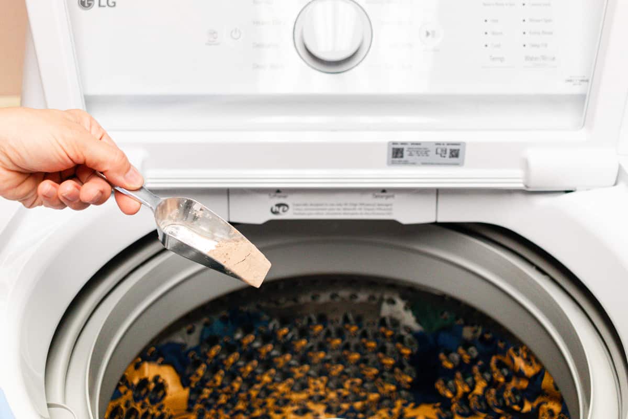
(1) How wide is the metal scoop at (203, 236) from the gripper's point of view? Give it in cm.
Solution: 5.0 centimeters.
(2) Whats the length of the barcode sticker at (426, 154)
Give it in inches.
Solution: 3.2 inches.
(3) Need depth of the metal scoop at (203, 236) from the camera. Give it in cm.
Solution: 78.1 centimeters.
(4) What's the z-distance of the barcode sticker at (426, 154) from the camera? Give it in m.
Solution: 0.851 meters.
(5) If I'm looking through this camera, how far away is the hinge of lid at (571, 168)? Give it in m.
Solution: 0.845 meters.
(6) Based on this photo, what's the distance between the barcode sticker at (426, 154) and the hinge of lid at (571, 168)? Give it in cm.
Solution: 15.2 centimeters.
